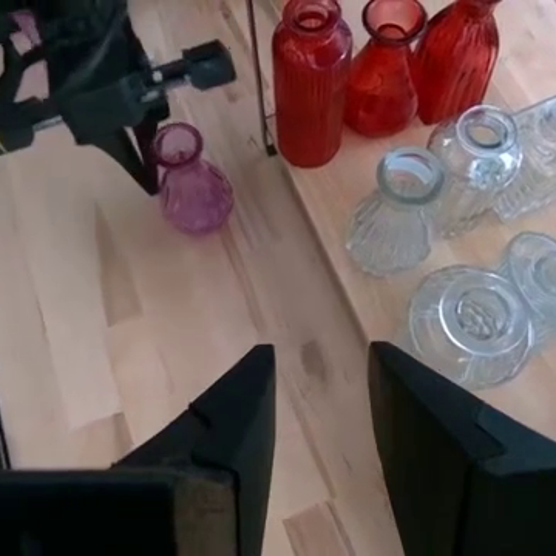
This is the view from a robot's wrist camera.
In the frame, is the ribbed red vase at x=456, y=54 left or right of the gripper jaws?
right
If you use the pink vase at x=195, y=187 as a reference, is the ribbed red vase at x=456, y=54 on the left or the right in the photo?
right
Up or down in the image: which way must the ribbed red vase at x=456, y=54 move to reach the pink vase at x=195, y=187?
down
